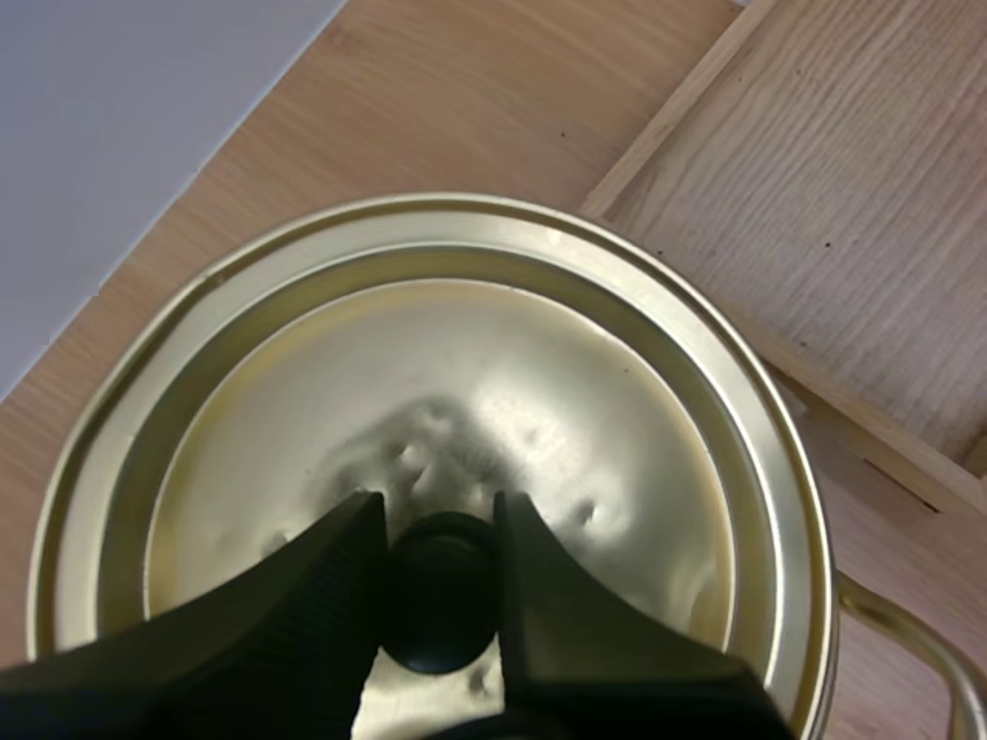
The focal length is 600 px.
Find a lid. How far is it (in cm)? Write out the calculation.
Pixel: (437, 353)
Edge pixels: (88, 407), (812, 482)
Apparent size = sqrt((812 - 88)^2 + (482 - 407)^2) = 728 px
Real size ≈ 16.2 cm
Distance from the camera = focal length * real size / apparent size = 600 * 16.2 / 728 = 13.4 cm
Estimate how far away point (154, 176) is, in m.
0.25
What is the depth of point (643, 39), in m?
0.24
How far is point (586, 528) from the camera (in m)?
0.14
